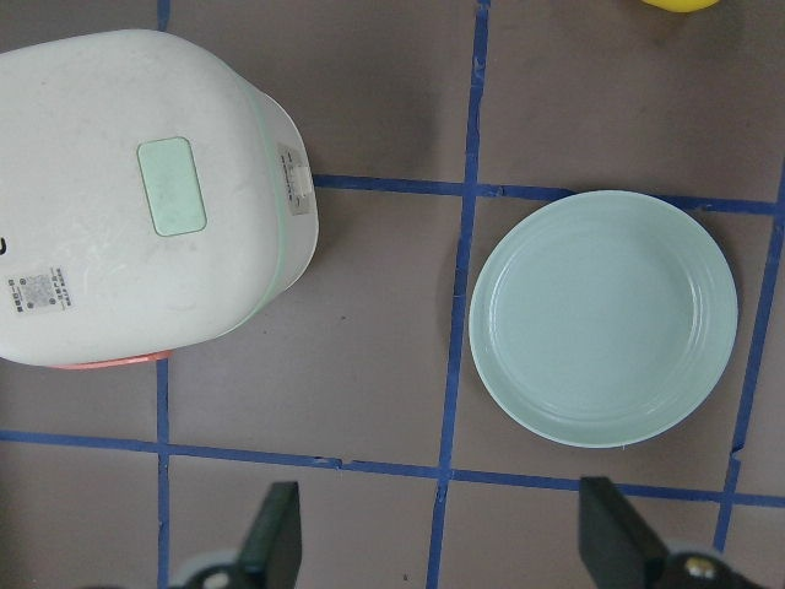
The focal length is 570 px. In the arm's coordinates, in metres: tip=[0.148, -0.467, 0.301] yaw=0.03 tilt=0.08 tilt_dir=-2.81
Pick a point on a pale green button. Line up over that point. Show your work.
Pale green button: pixel (167, 166)
Where the gripper would land: (438, 321)
Error right in the image ~ -0.129 m
Error up in the image ~ 0.109 m
Image right, in the arm's axes = (cos(yaw), sin(yaw)) = (cos(0.03), sin(0.03)) = (1.000, 0.030)
Image up, in the arm's axes = (-sin(yaw), cos(yaw)) = (-0.030, 1.000)
Move = error right * image right + error up * image up = -0.129 * (1.000, 0.030) + 0.109 * (-0.030, 1.000) = (-0.132, 0.105) m
New position = tip + move = (0.148, -0.467) + (-0.132, 0.105) = (0.016, -0.362) m
Length of the move = sqrt((-0.132)**2 + 0.105**2) = 0.169 m
Lined up already (within 0.02 m)? 0.169 >= 0.02, so no
